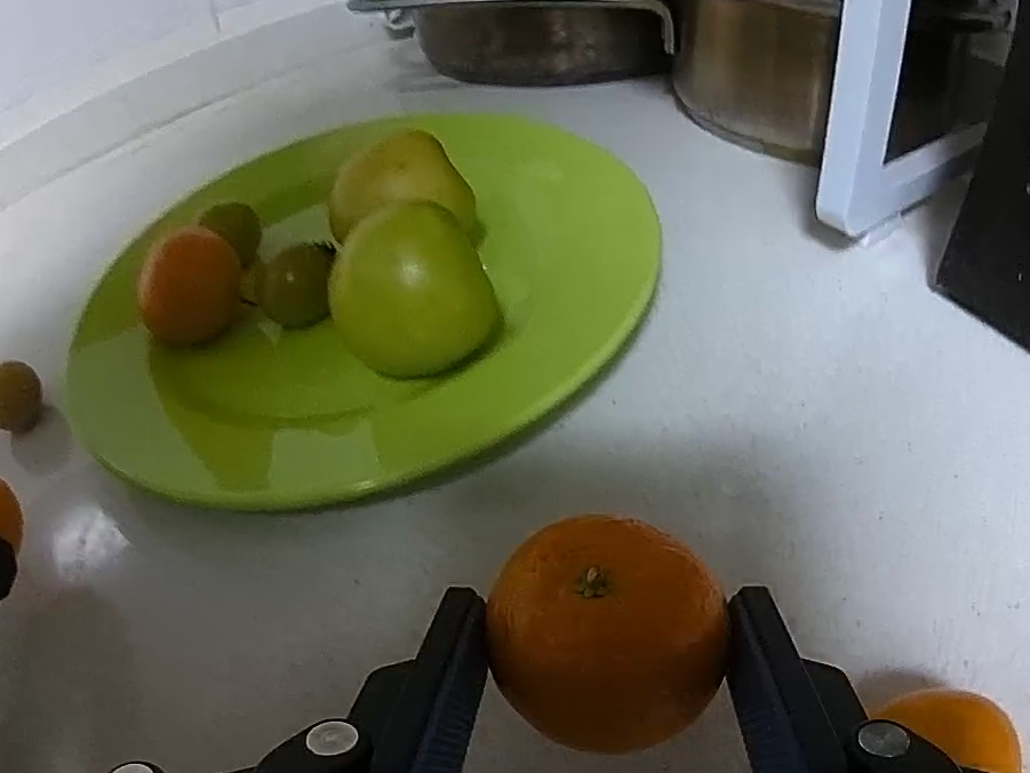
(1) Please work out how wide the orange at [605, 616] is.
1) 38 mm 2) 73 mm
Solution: 1
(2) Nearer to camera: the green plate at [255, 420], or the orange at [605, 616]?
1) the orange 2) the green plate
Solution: 1
